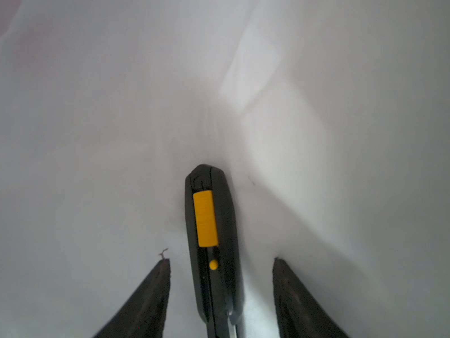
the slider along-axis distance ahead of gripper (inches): 1.1
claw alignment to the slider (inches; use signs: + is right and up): -0.4, 0.4
